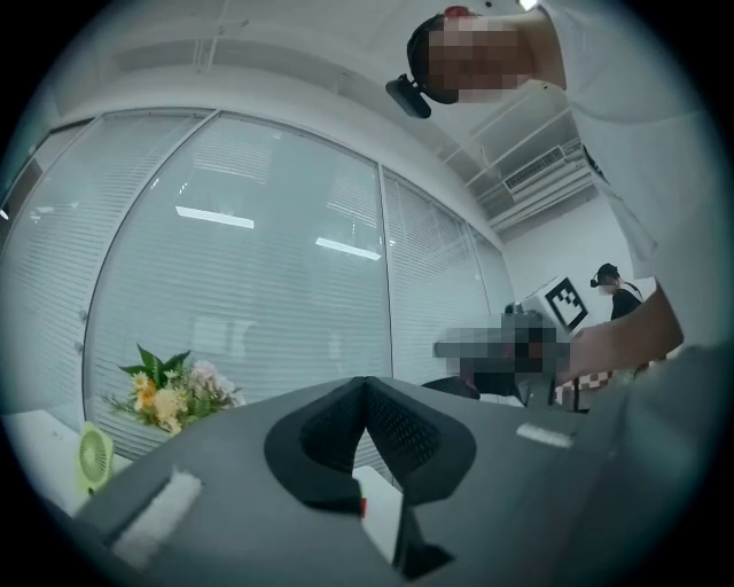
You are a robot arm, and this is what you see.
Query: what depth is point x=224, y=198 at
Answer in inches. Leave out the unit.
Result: 19.0
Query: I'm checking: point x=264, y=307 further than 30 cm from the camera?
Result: yep
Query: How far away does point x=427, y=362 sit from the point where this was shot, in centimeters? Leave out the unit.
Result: 75.7
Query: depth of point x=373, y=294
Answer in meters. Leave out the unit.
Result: 0.709
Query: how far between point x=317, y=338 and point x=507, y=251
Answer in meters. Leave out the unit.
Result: 2.905
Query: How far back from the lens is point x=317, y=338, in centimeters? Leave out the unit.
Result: 54.6
